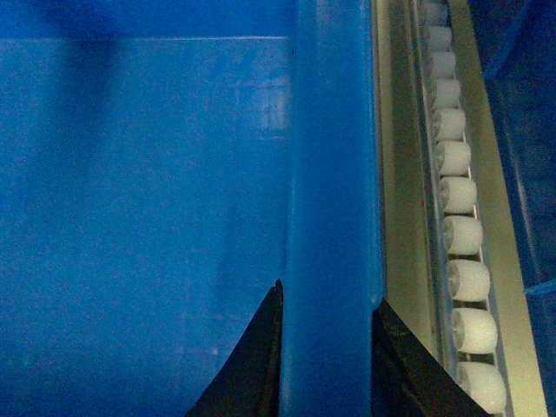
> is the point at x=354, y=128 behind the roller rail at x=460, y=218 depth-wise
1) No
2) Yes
1
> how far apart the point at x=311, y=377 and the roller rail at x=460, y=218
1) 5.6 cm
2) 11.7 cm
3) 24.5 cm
3
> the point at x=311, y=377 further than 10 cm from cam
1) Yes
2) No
2
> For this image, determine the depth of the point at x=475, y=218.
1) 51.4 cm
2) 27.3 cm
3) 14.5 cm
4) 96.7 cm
2
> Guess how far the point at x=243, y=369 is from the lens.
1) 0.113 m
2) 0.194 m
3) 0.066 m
3
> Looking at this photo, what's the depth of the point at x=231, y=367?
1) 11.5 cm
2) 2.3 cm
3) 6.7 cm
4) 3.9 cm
3
